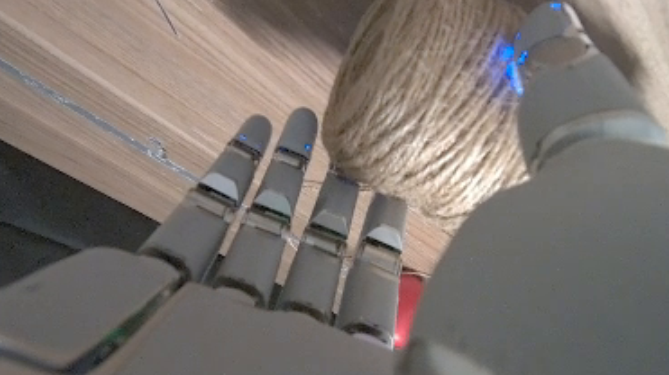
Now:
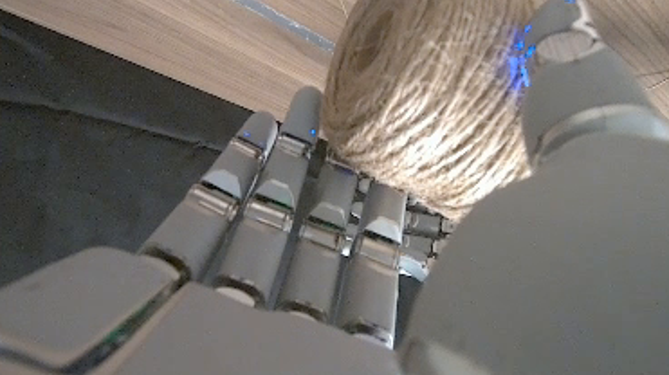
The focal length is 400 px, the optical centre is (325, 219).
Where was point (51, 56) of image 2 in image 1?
[7, 170]
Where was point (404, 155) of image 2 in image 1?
moved
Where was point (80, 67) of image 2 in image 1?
[34, 184]
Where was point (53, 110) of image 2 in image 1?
out of view
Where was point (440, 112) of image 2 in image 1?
moved
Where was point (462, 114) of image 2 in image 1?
moved
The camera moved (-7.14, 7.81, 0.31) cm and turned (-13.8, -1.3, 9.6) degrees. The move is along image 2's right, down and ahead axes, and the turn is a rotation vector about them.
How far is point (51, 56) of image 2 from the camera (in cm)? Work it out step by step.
Match in image 1: (7, 170)
Lens distortion: small, but non-square pixels can throw off triangulation
Depth by eye: about 51.7 cm
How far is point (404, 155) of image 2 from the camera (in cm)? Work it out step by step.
Match in image 1: it moved, so can't triangulate
Depth by eye: about 11.5 cm
